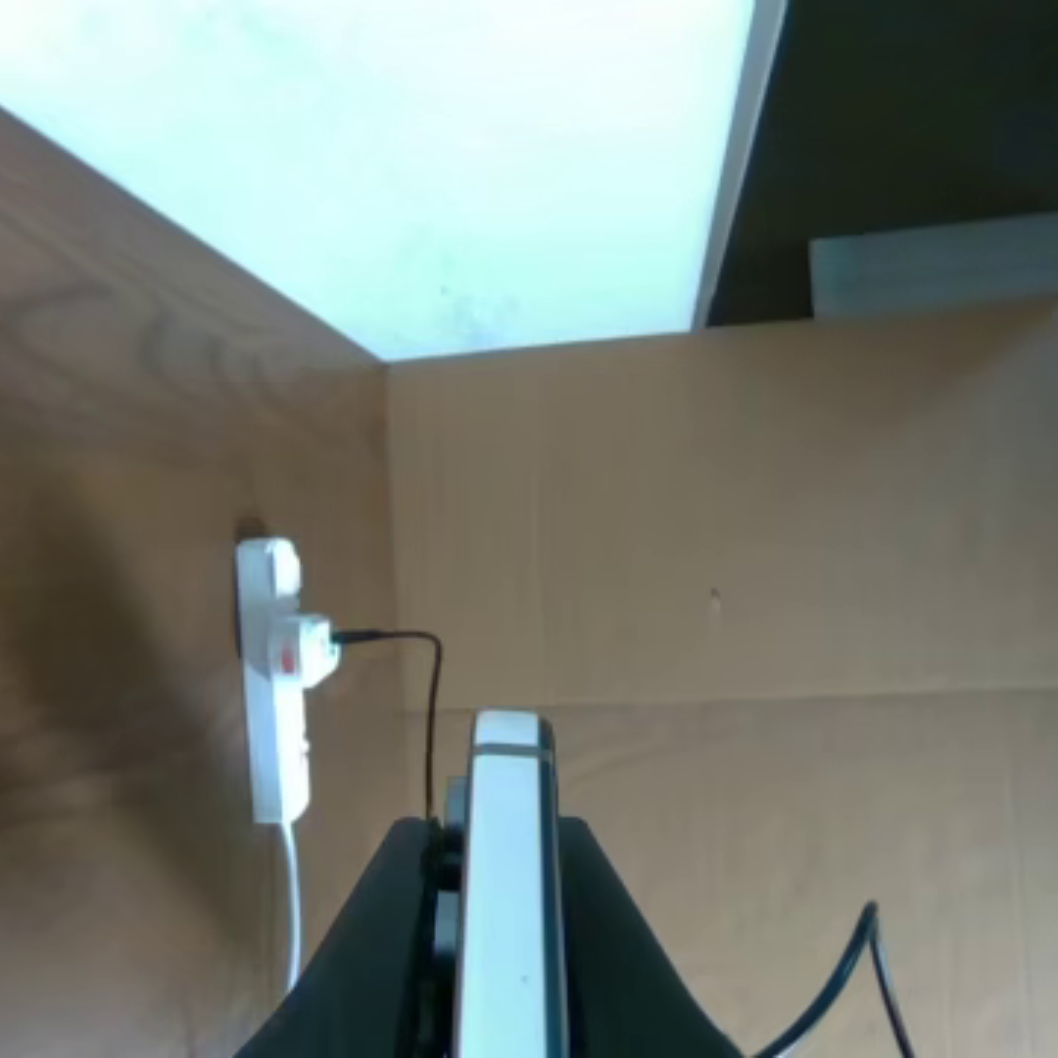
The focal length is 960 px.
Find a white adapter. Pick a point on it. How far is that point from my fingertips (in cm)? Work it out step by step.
Where the fingertips would meet: pixel (485, 868), depth ≈ 9.5 cm
White adapter: pixel (289, 650), depth ≈ 66.8 cm
Ahead = object depth − fingertip depth = 66.8 − 9.5 = 57.3 cm
Right of the fingertips ≈ -14.3 cm
Down from the fingertips ≈ 5.0 cm
Total distance = √(ahead² + right² + down²) = √(57.3² + (-14.3)² + 5.0²) = 59.3 cm
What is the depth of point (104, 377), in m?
0.538
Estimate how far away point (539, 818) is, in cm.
8.1
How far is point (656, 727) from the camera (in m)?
1.055
